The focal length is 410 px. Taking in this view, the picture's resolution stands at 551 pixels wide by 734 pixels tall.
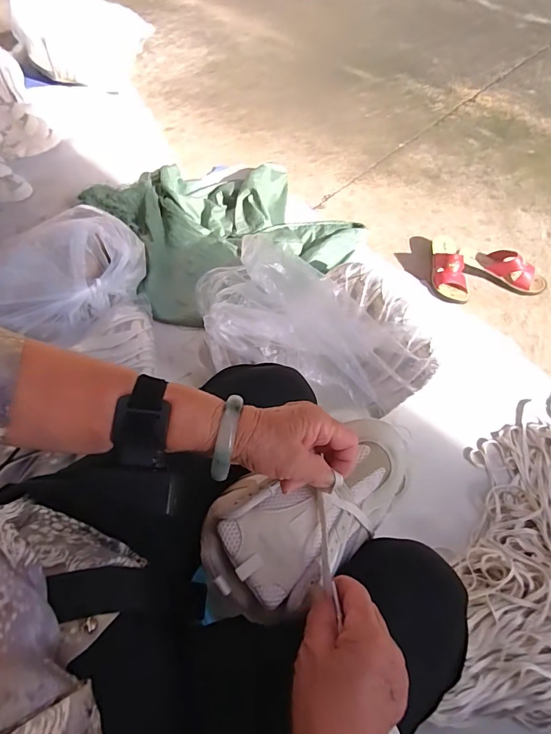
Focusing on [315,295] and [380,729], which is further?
[315,295]

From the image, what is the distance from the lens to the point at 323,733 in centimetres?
24.0

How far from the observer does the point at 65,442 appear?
29.2cm

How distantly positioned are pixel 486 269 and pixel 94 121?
1530 millimetres

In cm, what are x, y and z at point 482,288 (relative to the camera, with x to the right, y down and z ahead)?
(56.8, -21.7, 110.6)

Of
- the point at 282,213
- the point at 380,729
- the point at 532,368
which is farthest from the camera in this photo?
the point at 282,213

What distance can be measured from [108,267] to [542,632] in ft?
3.375

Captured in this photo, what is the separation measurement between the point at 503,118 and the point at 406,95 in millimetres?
400

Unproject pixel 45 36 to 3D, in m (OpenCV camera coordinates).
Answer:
(-0.882, -1.272, 1.555)

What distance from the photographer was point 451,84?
1.725 metres

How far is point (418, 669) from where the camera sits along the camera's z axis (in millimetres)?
359

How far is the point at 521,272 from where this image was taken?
1.066 meters

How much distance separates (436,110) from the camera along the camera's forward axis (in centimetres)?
162.9

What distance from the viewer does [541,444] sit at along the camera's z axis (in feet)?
2.823

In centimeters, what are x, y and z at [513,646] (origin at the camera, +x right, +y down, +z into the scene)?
(37.7, 44.1, 64.6)

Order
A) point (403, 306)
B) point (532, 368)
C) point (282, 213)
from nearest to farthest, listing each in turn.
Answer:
1. point (403, 306)
2. point (532, 368)
3. point (282, 213)

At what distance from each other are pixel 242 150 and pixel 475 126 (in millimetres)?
927

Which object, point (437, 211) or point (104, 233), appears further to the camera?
point (437, 211)

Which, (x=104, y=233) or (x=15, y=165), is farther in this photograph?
(x=15, y=165)

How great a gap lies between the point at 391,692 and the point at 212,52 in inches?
91.77

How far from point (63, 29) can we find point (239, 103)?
721 mm

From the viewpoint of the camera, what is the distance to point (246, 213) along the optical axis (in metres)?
1.186

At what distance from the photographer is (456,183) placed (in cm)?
135.9
